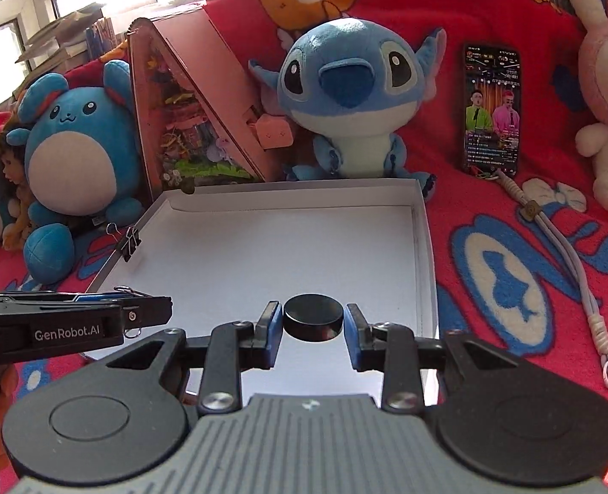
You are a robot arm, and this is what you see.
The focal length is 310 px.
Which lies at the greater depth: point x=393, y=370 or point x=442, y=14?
Point x=442, y=14
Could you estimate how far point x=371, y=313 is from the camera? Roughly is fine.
23 cm
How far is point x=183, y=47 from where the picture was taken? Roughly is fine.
25 cm
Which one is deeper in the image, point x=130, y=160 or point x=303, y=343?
Point x=130, y=160
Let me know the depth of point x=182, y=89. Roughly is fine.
29 cm
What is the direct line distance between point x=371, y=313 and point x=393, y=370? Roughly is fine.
17 cm
